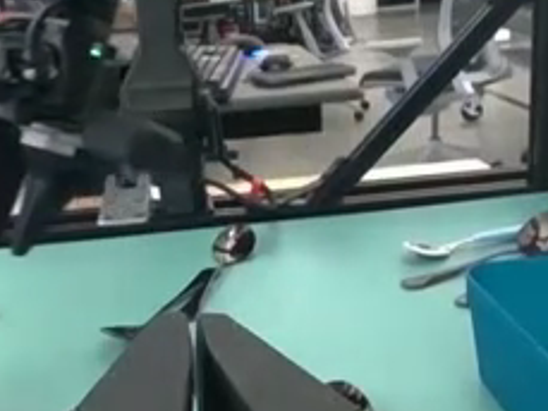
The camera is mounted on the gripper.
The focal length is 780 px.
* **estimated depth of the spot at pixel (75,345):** 55.0 cm
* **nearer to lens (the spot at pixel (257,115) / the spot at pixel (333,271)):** the spot at pixel (333,271)
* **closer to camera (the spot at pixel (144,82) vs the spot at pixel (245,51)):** the spot at pixel (144,82)
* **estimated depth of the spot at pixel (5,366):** 52.0 cm
